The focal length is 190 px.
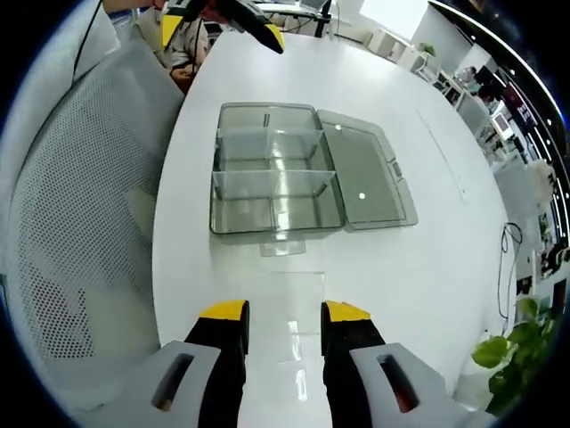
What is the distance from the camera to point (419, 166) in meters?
0.281

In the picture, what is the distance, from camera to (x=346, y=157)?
213mm

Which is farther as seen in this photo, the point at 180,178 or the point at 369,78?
the point at 369,78

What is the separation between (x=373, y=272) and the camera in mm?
196

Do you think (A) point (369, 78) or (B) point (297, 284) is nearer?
(B) point (297, 284)

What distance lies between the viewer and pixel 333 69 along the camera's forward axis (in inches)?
14.25

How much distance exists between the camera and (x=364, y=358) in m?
0.051

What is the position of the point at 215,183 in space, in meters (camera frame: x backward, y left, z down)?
(-0.156, 0.062, -0.031)

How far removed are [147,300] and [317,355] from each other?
189 millimetres

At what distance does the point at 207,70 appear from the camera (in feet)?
0.938

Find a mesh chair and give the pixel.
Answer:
(81,224)

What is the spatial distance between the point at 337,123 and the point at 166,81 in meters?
0.285

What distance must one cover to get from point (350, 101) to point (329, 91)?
0.047 meters

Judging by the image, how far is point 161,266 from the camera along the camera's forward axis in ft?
0.521

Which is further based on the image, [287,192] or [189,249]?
[287,192]

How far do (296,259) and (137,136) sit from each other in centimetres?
25.9

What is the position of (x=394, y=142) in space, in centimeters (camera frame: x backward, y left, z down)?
(-28.8, -20.0, -14.1)

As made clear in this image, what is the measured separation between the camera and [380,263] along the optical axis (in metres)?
0.201
